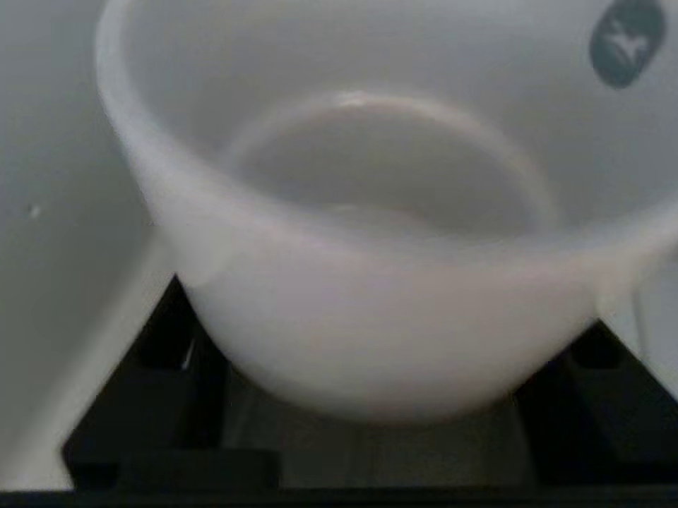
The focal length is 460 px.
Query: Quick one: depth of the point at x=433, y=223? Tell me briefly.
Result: Depth: 10.5 centimeters.
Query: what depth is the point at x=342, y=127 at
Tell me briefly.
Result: About 10.3 centimeters.
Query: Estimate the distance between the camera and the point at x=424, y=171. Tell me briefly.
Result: About 10.4 centimeters from the camera.
